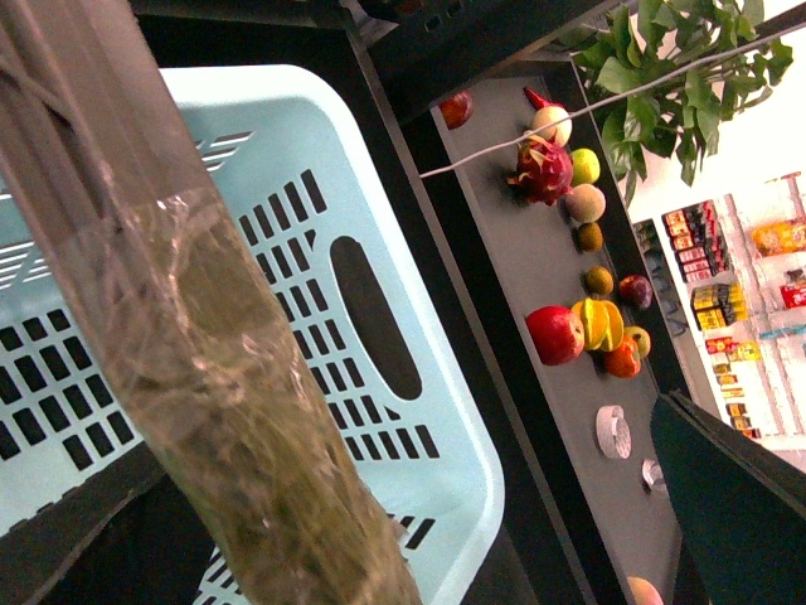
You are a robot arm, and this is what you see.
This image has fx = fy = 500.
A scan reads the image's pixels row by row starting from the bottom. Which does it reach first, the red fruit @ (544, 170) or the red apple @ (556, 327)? the red apple
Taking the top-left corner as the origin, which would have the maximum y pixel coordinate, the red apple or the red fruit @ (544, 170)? the red apple
